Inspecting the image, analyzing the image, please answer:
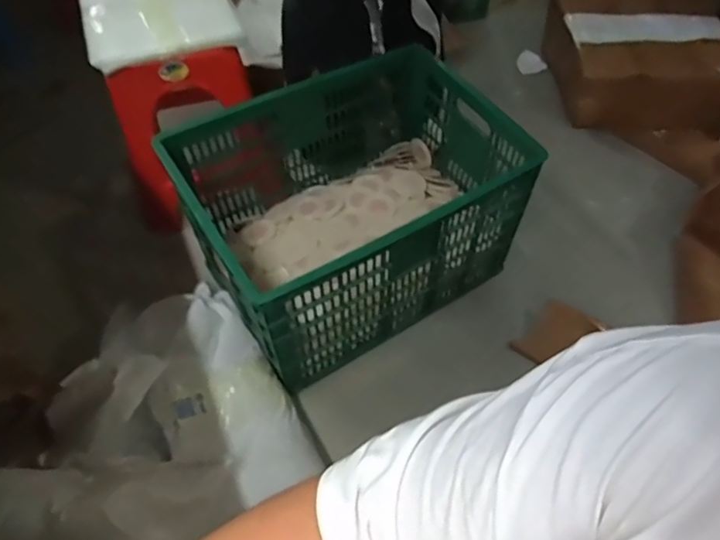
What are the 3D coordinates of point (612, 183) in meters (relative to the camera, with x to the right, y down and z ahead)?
(0.754, -0.258, 1.552)

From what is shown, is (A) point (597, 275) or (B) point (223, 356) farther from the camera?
(A) point (597, 275)

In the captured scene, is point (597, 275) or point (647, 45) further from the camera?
point (647, 45)

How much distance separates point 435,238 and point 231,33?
58.7 cm

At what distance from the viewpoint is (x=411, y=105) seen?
1.343 meters

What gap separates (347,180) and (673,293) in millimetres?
878

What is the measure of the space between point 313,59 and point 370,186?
318 millimetres

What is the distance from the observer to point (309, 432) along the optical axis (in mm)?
1082

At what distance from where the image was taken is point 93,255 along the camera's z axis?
4.884 feet

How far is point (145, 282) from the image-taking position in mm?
1427

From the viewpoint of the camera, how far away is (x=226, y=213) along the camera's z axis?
4.266 ft

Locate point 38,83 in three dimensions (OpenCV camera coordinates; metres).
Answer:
(-1.006, -0.585, 1.771)

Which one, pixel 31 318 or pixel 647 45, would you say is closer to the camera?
pixel 31 318

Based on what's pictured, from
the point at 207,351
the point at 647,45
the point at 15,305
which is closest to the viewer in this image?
the point at 207,351

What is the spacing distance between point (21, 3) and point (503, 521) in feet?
6.903

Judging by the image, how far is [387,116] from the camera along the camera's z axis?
4.554 ft

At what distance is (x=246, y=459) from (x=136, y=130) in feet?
2.393

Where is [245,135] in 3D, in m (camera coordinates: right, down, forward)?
(-0.257, -0.303, 1.238)

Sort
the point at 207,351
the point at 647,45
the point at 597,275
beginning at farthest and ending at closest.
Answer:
the point at 647,45
the point at 597,275
the point at 207,351

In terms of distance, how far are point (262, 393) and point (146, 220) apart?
64.2 cm

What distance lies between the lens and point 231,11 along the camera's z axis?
1139mm

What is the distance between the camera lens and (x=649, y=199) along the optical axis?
5.018ft

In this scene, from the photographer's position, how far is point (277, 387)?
3.539 feet
